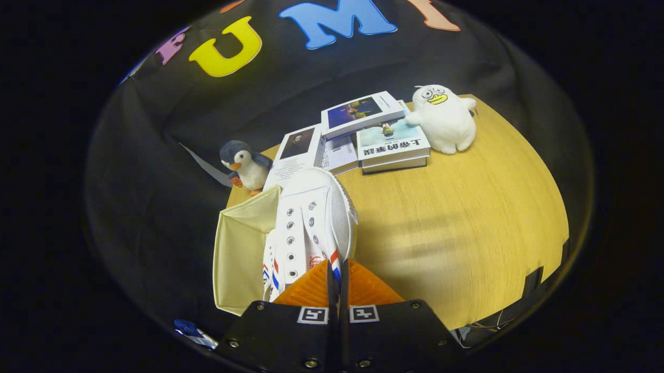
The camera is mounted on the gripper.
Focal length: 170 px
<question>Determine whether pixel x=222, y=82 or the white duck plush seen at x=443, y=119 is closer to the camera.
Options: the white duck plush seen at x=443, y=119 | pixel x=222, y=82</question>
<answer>the white duck plush seen at x=443, y=119</answer>
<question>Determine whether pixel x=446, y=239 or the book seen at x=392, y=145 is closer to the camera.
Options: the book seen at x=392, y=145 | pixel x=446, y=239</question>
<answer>pixel x=446, y=239</answer>
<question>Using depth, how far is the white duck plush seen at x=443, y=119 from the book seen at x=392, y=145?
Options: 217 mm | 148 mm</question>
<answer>148 mm</answer>
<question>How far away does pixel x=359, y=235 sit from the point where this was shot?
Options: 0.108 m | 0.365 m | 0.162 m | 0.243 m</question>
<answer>0.365 m</answer>
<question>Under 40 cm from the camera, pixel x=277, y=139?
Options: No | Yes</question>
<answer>No</answer>
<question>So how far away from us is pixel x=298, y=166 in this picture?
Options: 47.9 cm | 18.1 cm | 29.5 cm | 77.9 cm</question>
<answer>47.9 cm</answer>
